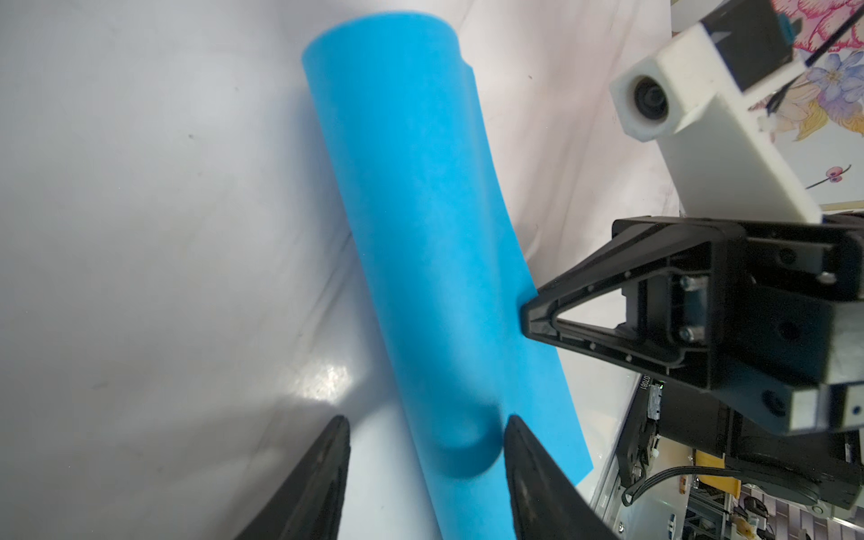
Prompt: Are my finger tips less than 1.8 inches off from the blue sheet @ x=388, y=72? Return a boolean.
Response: False

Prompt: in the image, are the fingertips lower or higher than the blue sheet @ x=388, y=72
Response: Lower

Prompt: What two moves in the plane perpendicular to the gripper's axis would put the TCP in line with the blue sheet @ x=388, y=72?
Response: 0.3 inches to the left and 3.7 inches up

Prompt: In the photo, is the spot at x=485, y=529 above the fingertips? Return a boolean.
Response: False

